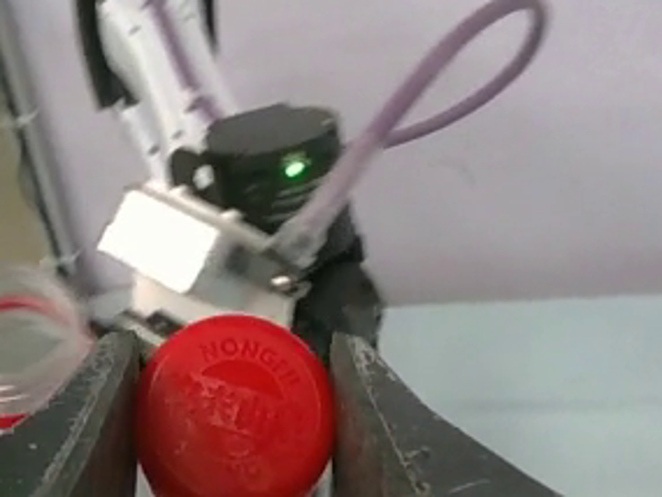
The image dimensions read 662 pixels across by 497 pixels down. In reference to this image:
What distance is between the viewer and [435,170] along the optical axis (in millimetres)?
892

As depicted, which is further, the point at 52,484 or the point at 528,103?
the point at 528,103

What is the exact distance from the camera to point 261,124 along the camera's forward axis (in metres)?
0.381

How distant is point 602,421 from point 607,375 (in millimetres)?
59

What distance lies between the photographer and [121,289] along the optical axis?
3.267 ft

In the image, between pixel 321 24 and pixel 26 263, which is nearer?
pixel 321 24

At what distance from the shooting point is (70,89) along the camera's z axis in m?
0.873

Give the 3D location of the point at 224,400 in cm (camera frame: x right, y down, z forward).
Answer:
(-1.6, 2.2, 13.0)

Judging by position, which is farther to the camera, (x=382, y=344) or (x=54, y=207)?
(x=54, y=207)

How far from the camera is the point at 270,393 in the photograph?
132 mm

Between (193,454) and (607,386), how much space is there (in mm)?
705

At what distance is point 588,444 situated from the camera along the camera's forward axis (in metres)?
0.727

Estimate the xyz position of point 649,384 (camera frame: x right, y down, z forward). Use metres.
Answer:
(0.262, 0.113, 0.780)

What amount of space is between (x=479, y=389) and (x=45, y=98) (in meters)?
0.499

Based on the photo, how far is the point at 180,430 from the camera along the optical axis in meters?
0.128

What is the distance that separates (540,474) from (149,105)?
40.8 cm

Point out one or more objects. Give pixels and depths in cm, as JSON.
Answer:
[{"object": "cap", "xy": [235, 428], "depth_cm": 12.9}]

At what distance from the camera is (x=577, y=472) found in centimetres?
70.2
